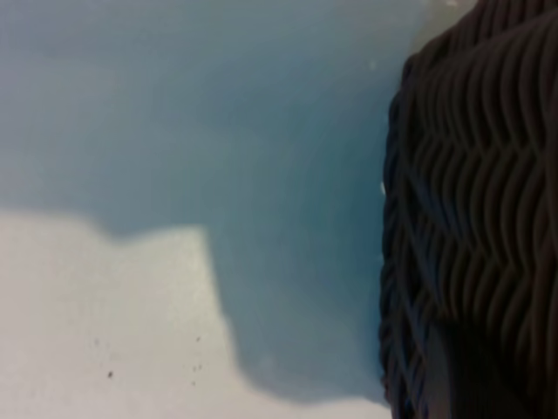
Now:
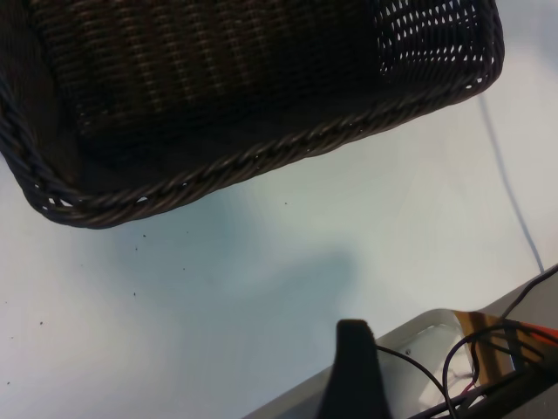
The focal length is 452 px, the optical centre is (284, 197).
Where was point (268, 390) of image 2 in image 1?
out of view
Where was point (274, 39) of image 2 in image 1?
out of view
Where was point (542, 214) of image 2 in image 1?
out of view
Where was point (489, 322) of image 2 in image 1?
out of view
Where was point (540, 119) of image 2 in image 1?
out of view
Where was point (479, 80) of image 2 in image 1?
out of view
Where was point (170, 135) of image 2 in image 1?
out of view
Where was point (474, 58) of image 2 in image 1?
out of view
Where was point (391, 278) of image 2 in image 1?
out of view
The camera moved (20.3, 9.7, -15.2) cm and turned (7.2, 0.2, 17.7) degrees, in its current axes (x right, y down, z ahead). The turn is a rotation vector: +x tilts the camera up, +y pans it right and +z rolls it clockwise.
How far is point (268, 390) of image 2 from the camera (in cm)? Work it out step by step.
Match in image 1: out of view, so can't triangulate
Depth ≈ 34.5 cm
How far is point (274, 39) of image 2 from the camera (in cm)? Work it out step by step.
Match in image 1: out of view, so can't triangulate
Depth ≈ 33.1 cm
